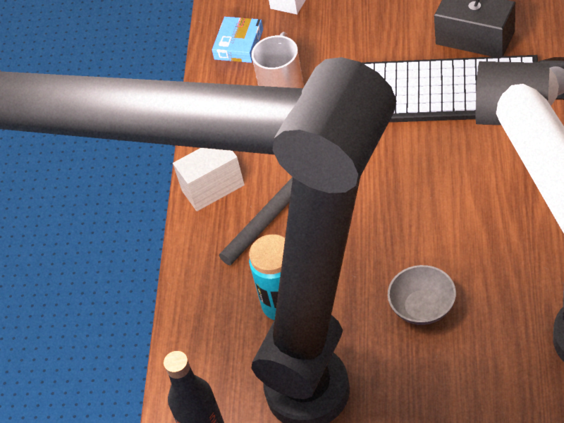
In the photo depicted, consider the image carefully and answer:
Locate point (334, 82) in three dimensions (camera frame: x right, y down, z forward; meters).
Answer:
(0.051, -0.125, 1.182)

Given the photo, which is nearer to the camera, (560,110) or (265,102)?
(265,102)

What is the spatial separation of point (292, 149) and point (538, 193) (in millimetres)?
810

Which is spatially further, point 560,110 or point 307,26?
point 307,26

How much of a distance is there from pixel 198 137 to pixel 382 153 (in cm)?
75.5

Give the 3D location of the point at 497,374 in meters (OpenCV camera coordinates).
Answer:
(0.303, 0.228, 1.715)

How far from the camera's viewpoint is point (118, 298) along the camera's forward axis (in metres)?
2.761

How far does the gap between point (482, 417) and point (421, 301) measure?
0.205 meters

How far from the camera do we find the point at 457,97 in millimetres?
2012

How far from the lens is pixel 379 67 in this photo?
207.7cm

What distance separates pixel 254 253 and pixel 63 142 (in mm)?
1461

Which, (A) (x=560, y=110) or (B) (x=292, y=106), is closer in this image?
(B) (x=292, y=106)

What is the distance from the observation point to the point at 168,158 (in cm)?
299.4

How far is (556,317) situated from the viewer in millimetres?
1719

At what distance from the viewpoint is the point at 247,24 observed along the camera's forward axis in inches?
85.49

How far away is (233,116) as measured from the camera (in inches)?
48.58

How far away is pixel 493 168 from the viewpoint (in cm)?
193.5
